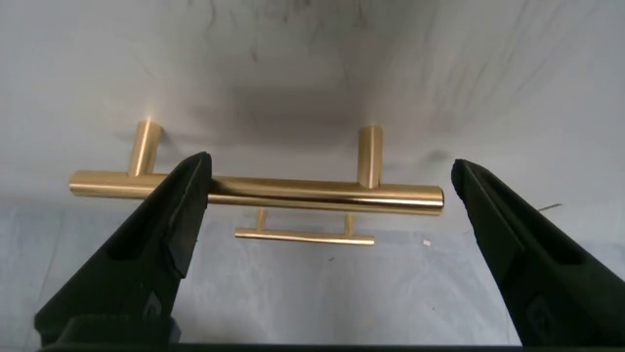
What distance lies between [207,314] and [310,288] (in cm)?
16.7

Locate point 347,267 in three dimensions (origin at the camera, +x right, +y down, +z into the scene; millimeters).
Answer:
(57, 144, 510)

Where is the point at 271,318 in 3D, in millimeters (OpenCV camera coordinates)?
(-61, 220, 497)

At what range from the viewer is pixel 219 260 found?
0.526m

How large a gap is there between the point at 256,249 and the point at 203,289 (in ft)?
0.343

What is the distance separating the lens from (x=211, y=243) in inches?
21.02

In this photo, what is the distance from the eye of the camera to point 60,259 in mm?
551

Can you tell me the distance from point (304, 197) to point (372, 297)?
0.408 metres

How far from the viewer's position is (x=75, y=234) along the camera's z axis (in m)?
0.562

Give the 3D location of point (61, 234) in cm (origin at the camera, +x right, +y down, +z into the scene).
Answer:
(-44.6, 10.1, 56.5)

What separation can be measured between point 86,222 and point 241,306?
0.321m

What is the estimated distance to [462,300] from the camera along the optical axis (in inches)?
19.29

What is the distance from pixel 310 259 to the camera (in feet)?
1.695

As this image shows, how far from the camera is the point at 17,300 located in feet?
1.764

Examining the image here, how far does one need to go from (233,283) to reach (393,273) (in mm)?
255

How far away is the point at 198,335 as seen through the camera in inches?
19.54

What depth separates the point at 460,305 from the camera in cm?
48.8

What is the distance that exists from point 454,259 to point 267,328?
0.314 meters
